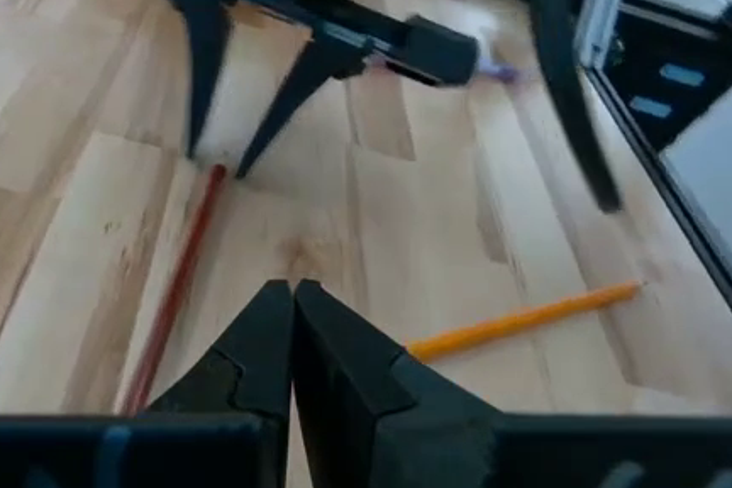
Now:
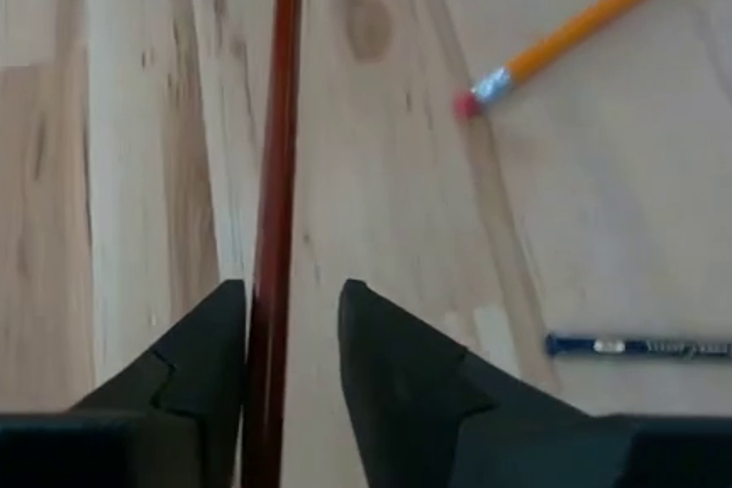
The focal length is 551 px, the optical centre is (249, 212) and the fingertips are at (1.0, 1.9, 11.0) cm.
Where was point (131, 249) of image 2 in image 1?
[24, 389]
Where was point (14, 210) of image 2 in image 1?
out of view
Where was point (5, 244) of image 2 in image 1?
out of view
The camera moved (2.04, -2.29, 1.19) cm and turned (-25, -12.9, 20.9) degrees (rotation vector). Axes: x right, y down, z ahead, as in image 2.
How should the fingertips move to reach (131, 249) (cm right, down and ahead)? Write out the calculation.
In image 1: (24, 389)
Lens distortion: small
With the camera's turn undone = (24, 389) rotated by (25, 12.9, -20.9) degrees = (194, 183)
Disparity in y = 183 - 249 = -66 px
Pixels from centre = 183 - 212 = -29 px
Depth = (focal length * move down - pixels from centre * move ahead) / disparity = (551 * (-2.29) - (-29) * 1.19) / (-66) = (-1261.79 - (-34.51)) / (-66) = -1227.28 / (-66) = 18.6 cm
Right of the camera = (x - centre x) * depth / focal length = (131 - 249) * 18.6 / 551 = -4.0 cm
Down from the camera = (y - centre y) * depth / focal length = (249 - 212) * 18.6 / 551 = 1.2 cm
From the fingertips = (right, down, depth) - fingertips = (-4.0, 1.2, 18.6) - (1.0, 1.9, 11.0) = (-5.0, -0.7, 7.6) cm
Is that point where the fingertips would close? no
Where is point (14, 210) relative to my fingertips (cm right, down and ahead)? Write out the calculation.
In image 1: out of view, so can't triangulate
Depth by eye ~ 20.2 cm
Right of the camera = (x - centre x) * depth / focal length = (14 - 249) * 20.2 / 551 = -8.6 cm
Down from the camera = (y - centre y) * depth / focal length = (210 - 212) * 20.2 / 551 = -0.1 cm
From the fingertips = (right, down, depth) - fingertips = (-8.6, -0.1, 20.2) - (1.0, 1.9, 11.0) = (-9.6, -2.0, 9.2) cm
Is that point where the fingertips would close? no
